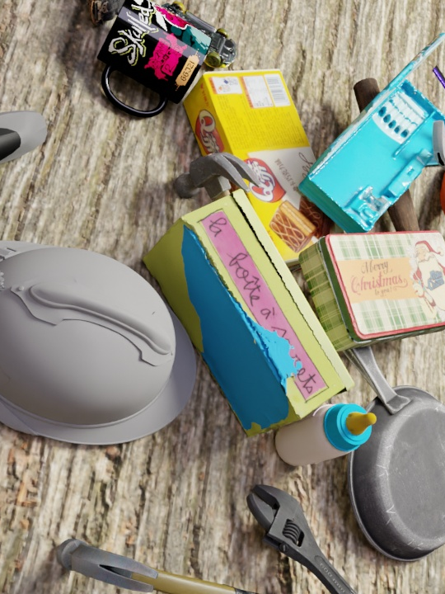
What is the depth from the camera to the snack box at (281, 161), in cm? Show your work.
Edges: (218, 70), (294, 264)
Physical size across the line of sight ≈ 23.5 cm
Size in pixels = √((294 - 218)² + (264 - 70)²) = 208 px
Focal length ≈ 760 px
Distance from the camera = focal length × physical size / size in pixels = 760 × 23.5 / 208 = 85.9 cm
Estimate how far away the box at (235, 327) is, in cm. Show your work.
Edges: (185, 214), (305, 416)
Physical size across the line of sight ≈ 23.3 cm
Size in pixels = √((305 - 185)² + (416 - 214)²) = 235 px
Distance from the camera = focal length × physical size / size in pixels = 760 × 23.3 / 235 = 75.4 cm
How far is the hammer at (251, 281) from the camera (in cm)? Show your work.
Edges: (191, 162), (326, 386)
Physical size across the line of sight ≈ 27.2 cm
Size in pixels = √((326 - 191)² + (386 - 162)²) = 262 px
Distance from the camera = focal length × physical size / size in pixels = 760 × 27.2 / 262 = 78.9 cm
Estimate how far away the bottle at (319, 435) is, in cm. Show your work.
Edges: (282, 460), (374, 414)
Physical size across the line of sight ≈ 10.0 cm
Size in pixels = √((374 - 282)² + (460 - 414)²) = 103 px
Distance from the camera = focal length × physical size / size in pixels = 760 × 10.0 / 103 = 73.8 cm
